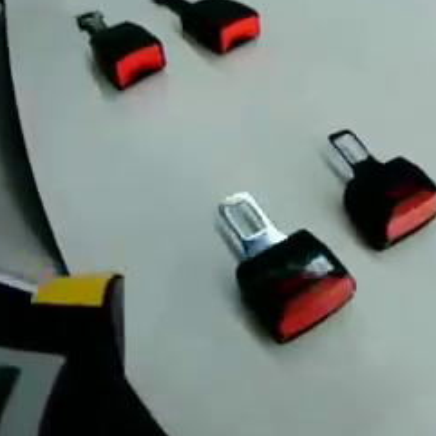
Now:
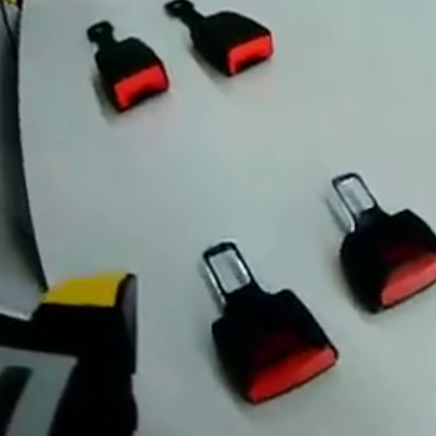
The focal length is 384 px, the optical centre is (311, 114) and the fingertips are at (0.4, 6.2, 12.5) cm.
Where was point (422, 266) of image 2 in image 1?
[420, 203]
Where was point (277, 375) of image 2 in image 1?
[302, 311]
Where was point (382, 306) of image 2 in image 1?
[388, 242]
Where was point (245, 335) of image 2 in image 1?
[267, 277]
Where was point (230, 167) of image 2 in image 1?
[231, 132]
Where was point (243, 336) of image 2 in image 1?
[265, 278]
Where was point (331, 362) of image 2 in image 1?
[351, 294]
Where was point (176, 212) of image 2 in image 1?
[184, 176]
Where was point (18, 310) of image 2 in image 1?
[27, 281]
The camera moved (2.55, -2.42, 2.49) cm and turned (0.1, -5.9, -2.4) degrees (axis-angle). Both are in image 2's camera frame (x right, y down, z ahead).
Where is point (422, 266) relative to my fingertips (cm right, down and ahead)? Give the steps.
In image 1: (420, 203)
Lens distortion: too large to triangulate
Estimated depth ≈ 18.5 cm
Right of the camera ≈ 5.9 cm
Down from the camera ≈ 8.1 cm
From the fingertips = (right, down, depth) - fingertips = (5.9, 8.1, 18.5) - (0.4, 6.2, 12.5) = (5.5, 1.9, 6.0) cm
If I closed now, would that point be between the fingertips? no
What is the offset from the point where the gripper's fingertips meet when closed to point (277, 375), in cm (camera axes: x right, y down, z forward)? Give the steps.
In image 1: (302, 311)
Lens distortion: too large to triangulate
Estimated depth ≈ 14.4 cm
Right of the camera ≈ -1.5 cm
Down from the camera ≈ 11.8 cm
From the fingertips = (right, down, depth) - fingertips = (-1.5, 11.8, 14.4) - (0.4, 6.2, 12.5) = (-1.9, 5.6, 1.9) cm
If I closed now, would that point be between the fingertips? no
